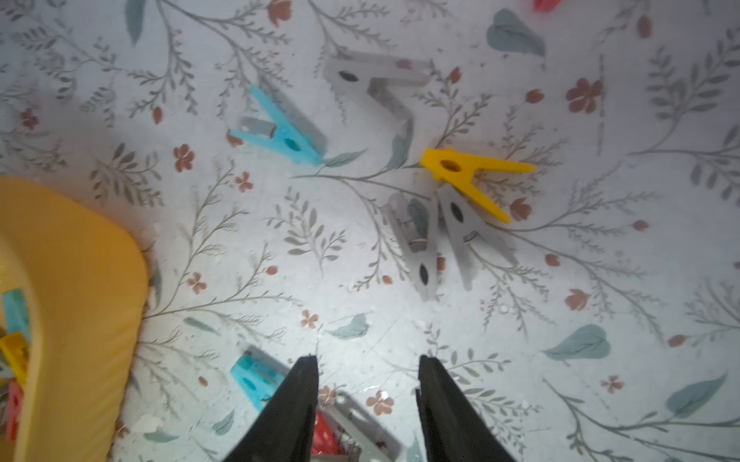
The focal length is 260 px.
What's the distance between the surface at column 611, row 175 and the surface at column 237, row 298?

231mm.

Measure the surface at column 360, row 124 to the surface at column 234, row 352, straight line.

167mm.

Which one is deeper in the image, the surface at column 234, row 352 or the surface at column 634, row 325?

The surface at column 234, row 352.

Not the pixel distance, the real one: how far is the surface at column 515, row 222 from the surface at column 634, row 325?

82mm.

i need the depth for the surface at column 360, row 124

151mm.

